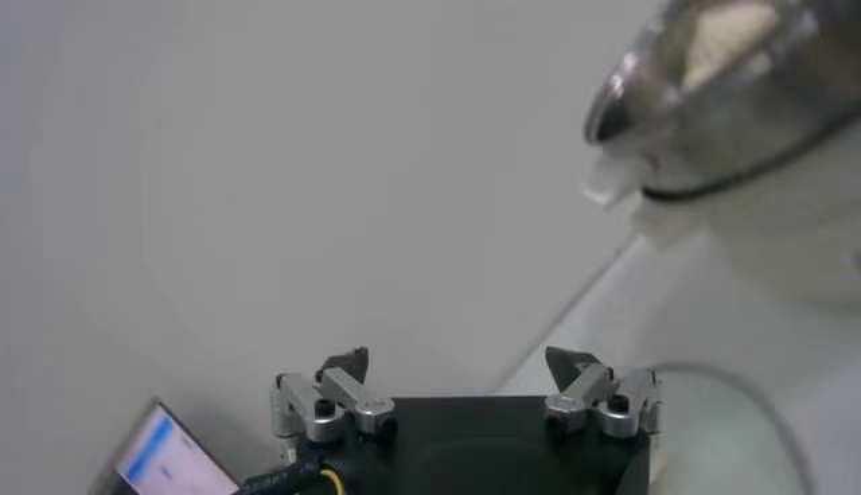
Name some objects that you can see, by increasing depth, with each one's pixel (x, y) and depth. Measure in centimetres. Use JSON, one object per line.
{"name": "silver metal bowl", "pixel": [799, 84], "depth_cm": 23.0}
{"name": "white kitchen appliance", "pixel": [731, 131], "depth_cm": 26.1}
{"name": "black tablet", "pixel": [159, 456], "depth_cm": 75.3}

